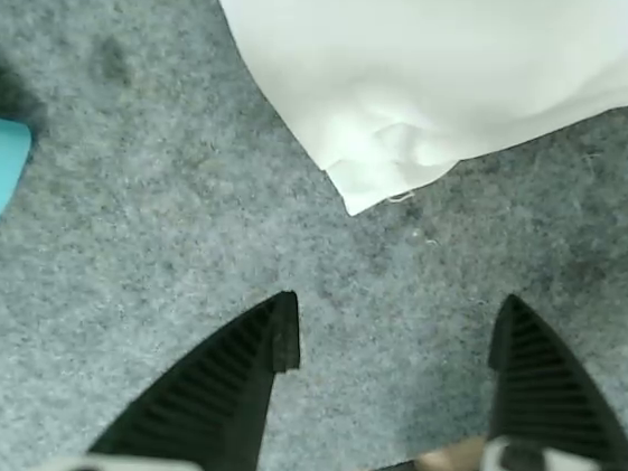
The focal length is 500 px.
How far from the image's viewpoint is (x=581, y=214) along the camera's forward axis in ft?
0.546

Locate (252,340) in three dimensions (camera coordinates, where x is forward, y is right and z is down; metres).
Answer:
(0.111, -0.013, 0.023)

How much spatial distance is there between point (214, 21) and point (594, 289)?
15.7 centimetres

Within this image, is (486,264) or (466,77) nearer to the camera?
(466,77)

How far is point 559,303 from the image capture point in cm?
18.4

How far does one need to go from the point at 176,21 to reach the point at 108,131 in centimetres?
3.8

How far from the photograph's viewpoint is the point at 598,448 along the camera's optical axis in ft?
0.254

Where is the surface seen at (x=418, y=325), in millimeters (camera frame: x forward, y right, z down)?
(187, 39, 33)

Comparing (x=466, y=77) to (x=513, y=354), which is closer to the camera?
(x=513, y=354)

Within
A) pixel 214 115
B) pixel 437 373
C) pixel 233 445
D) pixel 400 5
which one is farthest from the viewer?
pixel 437 373

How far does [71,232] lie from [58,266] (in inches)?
0.58

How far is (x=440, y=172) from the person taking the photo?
0.142 meters

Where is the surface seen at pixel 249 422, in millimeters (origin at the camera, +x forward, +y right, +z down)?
(98, -12, 36)

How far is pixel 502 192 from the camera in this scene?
0.531ft

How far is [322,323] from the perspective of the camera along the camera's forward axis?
0.609 feet

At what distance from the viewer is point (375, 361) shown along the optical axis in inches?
7.67

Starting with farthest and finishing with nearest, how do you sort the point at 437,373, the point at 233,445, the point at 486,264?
the point at 437,373, the point at 486,264, the point at 233,445

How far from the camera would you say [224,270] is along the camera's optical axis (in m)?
0.174

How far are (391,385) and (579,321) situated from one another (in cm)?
7.5

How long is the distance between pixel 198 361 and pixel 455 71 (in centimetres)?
9.5

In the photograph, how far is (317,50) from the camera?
0.130 metres

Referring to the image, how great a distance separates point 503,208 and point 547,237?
21 millimetres
